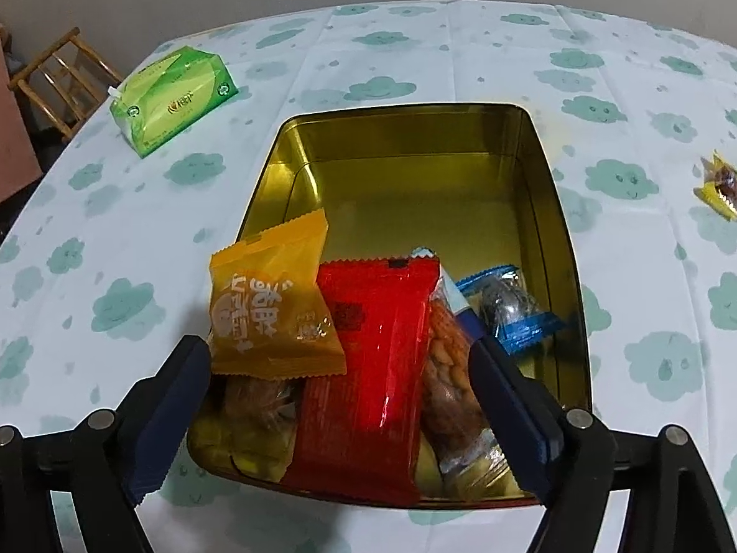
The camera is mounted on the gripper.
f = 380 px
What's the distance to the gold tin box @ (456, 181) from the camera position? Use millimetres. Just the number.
269
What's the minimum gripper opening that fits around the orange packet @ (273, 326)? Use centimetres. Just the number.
4.9
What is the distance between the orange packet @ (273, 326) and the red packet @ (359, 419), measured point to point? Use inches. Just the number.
2.1
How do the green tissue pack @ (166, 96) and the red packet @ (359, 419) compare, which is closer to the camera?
red packet
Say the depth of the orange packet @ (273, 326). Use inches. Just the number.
6.1
